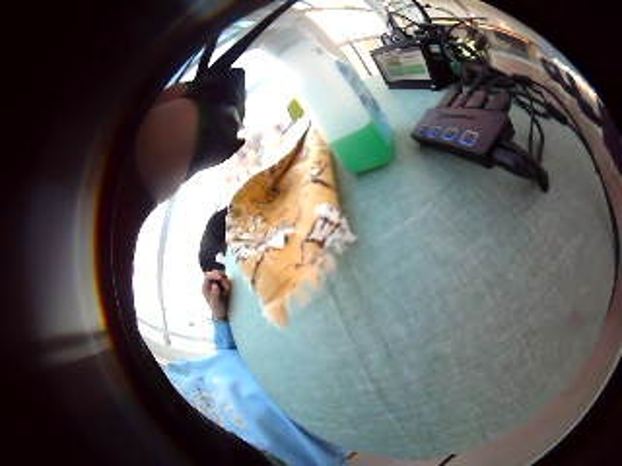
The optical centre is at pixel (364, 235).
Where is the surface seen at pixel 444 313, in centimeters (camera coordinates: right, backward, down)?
(5.4, -9.2, 5.4)

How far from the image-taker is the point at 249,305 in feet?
0.655

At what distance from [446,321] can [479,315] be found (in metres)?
0.024

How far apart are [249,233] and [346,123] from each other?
0.519 feet

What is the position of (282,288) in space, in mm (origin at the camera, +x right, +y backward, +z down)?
(-60, -103, 39)

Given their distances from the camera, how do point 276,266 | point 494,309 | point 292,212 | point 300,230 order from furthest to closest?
1. point 292,212
2. point 300,230
3. point 276,266
4. point 494,309

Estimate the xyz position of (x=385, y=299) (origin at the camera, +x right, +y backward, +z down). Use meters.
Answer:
(0.016, -0.117, 0.051)

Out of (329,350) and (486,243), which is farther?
(329,350)

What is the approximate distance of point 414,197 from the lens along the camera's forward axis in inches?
5.15

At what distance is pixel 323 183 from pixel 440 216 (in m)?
0.114

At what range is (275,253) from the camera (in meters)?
0.121

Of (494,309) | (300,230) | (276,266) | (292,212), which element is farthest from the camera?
(292,212)

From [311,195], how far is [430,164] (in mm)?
120

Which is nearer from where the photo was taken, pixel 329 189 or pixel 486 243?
pixel 486 243

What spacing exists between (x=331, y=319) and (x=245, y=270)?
0.088 m

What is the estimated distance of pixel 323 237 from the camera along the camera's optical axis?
127 millimetres

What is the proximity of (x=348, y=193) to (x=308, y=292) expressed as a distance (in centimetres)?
11.2

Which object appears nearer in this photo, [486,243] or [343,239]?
[486,243]

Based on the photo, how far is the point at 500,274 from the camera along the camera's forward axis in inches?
3.11

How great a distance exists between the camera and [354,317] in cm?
12.5

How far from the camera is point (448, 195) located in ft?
0.379

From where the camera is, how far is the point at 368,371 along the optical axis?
0.102 meters

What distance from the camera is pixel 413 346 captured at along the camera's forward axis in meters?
0.094
